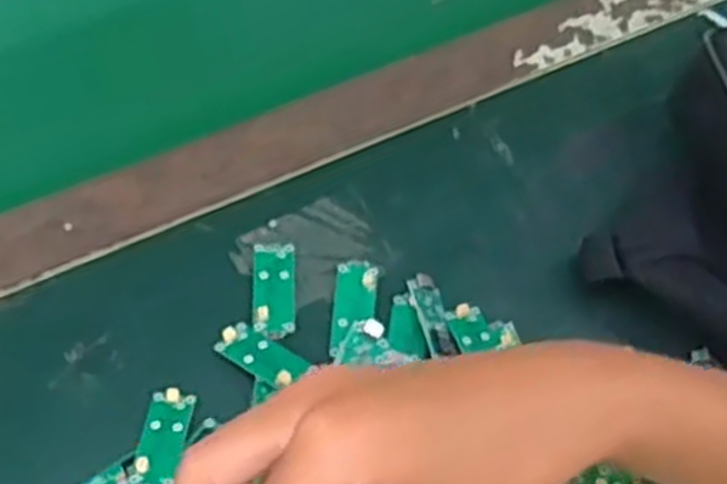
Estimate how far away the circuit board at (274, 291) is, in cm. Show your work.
Endpoints: (274, 243), (273, 338)
Physical size ≈ 4.6 cm
Size in pixels = √((274 - 273)² + (338 - 243)²) = 95 px
Focal length ≈ 930 px
Distance = focal length · physical size / size in pixels = 930 · 4.6 / 95 = 45.0 cm
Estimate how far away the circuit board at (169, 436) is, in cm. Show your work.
Endpoints: (179, 389), (148, 483)
Physical size ≈ 4.5 cm
Size in pixels = √((179 - 148)² + (483 - 389)²) = 99 px
Distance = focal length · physical size / size in pixels = 930 · 4.5 / 99 = 42.3 cm
